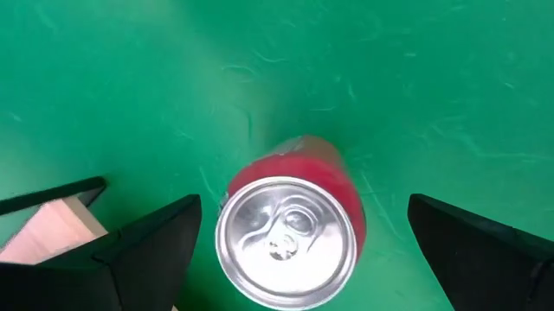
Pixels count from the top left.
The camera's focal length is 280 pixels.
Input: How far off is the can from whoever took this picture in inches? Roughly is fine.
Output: ~4 inches
